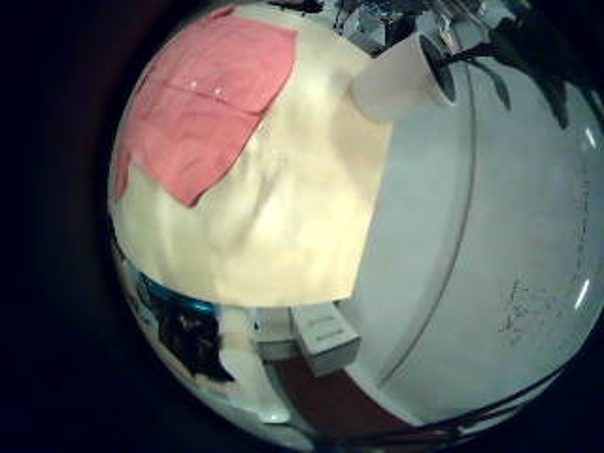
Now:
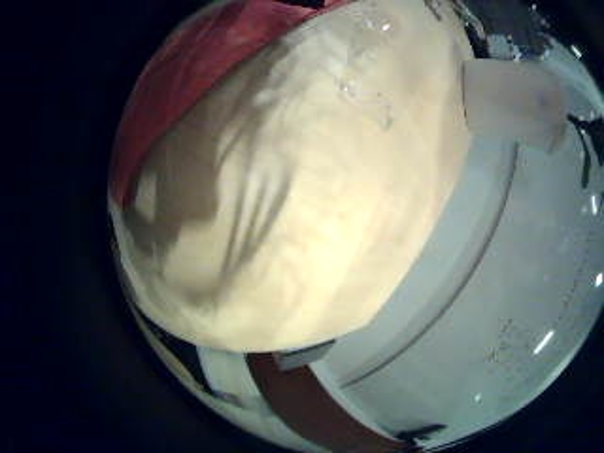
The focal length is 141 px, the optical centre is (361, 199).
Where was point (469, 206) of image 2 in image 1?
[442, 182]
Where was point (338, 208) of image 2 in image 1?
[279, 198]
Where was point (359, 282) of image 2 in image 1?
[312, 242]
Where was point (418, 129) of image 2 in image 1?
[311, 151]
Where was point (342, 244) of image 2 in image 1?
[287, 215]
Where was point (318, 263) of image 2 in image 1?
[278, 225]
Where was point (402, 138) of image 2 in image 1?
[302, 160]
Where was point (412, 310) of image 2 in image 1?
[417, 290]
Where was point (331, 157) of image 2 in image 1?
[269, 180]
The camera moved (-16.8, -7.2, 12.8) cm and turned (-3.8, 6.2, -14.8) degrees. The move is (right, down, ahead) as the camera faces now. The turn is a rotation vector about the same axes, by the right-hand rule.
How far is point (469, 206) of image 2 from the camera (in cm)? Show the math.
Same point in image 1: (442, 182)
Lens distortion: too large to triangulate
Depth ≈ 60.3 cm
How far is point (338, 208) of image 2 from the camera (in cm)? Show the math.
Same point in image 1: (279, 198)
Lens distortion: too large to triangulate
Depth ≈ 11.4 cm
